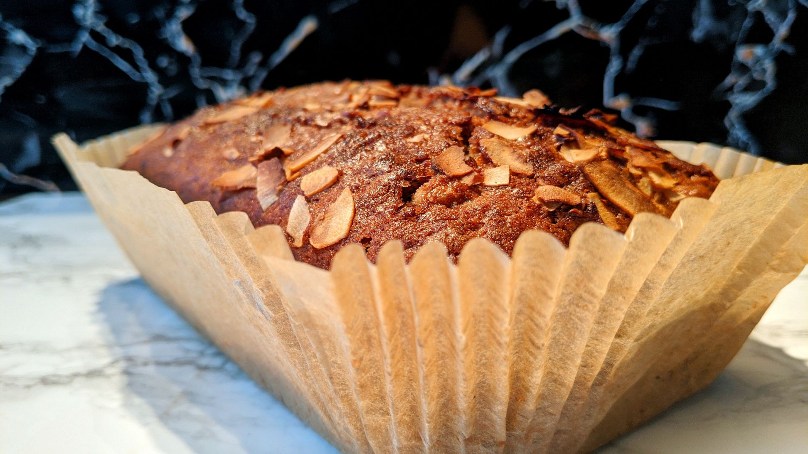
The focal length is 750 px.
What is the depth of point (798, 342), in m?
0.223
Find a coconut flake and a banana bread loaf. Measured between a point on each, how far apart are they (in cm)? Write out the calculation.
Coconut flake: pixel (619, 188), depth ≈ 18.0 cm
Banana bread loaf: pixel (414, 165), depth ≈ 18.6 cm
Gap in the image plane ≈ 5.0 cm
Depth gap = 18.6 - 18.0 = 0.6 cm
Straight-line distance = √(gap in the image plane² + depth gap²) = √(5.0² + 0.6²) = 5.0 cm
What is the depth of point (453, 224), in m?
0.169
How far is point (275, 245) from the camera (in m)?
0.150
